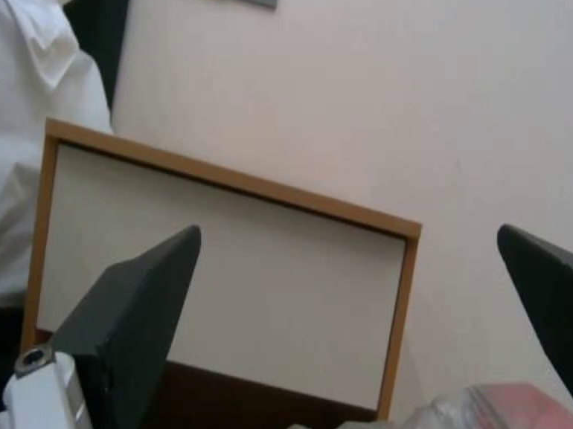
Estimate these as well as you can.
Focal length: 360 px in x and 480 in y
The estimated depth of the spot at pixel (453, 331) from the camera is 0.717 m.
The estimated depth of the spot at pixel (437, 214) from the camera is 0.710 m.
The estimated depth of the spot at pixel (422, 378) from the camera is 0.726 m.
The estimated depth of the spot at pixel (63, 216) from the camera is 0.389 m.
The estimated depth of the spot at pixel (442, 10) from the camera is 0.696 m.
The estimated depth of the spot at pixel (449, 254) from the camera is 0.712 m.
